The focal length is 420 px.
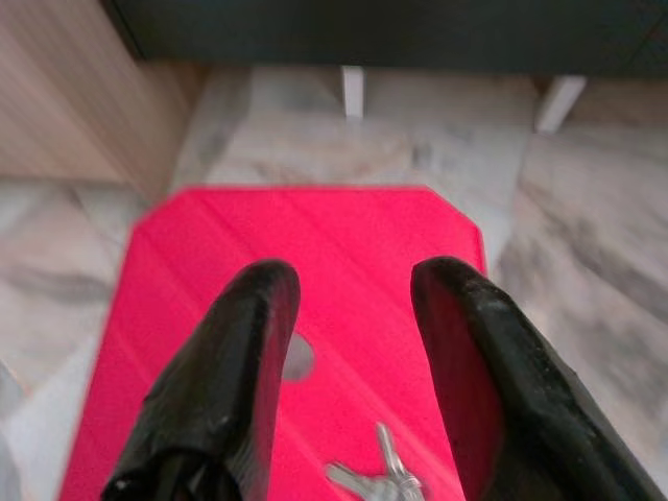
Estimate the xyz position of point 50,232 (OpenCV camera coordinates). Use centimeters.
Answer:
(-55.7, -2.8, 81.0)

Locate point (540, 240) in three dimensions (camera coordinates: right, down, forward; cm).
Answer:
(35.3, -1.0, 72.7)

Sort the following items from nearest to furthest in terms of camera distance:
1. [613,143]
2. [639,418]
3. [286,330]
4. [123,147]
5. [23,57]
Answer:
[286,330], [23,57], [639,418], [123,147], [613,143]

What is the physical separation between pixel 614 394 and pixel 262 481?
714 mm

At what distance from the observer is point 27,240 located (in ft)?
2.641

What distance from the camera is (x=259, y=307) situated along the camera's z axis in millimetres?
71

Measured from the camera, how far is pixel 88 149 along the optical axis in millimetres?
631

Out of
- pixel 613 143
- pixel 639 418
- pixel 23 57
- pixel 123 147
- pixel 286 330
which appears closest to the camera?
pixel 286 330

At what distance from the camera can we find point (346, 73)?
2.526 feet

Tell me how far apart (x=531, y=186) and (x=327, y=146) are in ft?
1.303

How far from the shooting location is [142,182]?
0.747 m

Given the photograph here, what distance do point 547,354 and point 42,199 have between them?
39.67 inches

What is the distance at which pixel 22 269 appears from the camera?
77.7cm

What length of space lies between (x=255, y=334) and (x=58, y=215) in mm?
933

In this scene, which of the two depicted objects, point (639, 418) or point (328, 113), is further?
point (328, 113)

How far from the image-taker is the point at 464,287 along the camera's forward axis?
0.076m

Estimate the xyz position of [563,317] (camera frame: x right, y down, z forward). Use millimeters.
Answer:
(359, 113, 663)

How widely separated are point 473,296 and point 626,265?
0.777 meters

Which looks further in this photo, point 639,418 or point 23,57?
point 639,418

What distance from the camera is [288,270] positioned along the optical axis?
8.9cm

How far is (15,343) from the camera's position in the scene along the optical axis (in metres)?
0.705

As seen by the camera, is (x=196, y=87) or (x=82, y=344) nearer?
(x=82, y=344)

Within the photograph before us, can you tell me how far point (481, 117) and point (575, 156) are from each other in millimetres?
192
